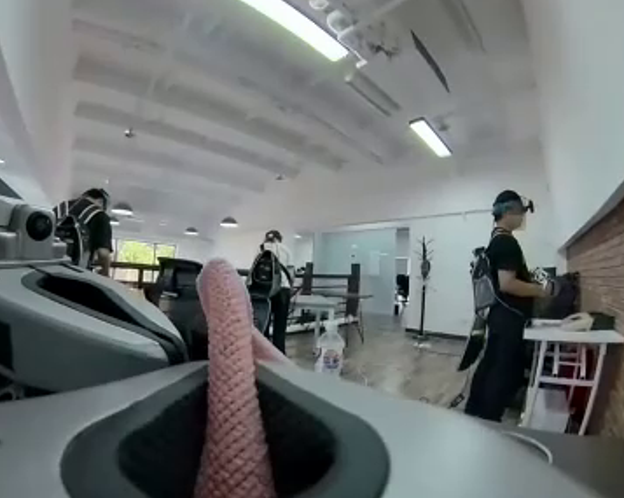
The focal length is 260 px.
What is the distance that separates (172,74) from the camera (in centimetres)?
256.8

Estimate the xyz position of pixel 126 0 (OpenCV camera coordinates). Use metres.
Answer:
(-1.391, -2.114, 1.260)

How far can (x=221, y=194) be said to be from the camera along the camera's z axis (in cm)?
532.4

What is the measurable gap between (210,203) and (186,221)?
658mm

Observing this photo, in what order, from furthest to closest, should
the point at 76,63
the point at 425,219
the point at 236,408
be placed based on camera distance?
the point at 425,219 → the point at 76,63 → the point at 236,408

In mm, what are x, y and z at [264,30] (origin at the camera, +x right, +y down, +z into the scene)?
(-335, -2144, 2071)

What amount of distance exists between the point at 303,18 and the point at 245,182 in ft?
13.464

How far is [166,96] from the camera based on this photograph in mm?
2867

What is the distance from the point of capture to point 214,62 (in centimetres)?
235.3

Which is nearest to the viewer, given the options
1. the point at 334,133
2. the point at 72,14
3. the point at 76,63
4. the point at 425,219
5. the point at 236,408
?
the point at 236,408

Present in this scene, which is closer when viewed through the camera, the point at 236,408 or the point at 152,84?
the point at 236,408

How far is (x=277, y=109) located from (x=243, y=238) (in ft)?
9.021

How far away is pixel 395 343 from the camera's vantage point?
4.510m

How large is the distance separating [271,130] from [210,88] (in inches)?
56.66

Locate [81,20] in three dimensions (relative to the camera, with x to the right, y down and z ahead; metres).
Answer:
(-1.919, -2.109, 1.228)

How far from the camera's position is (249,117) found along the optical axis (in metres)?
3.902

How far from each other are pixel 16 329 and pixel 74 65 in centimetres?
392.3

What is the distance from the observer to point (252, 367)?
0.292 ft

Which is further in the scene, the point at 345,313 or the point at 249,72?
the point at 345,313

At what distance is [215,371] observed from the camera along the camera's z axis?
0.084 m

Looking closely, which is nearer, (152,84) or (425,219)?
(152,84)

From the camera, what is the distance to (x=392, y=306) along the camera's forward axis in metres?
5.737

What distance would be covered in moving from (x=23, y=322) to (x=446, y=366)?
13.615 feet
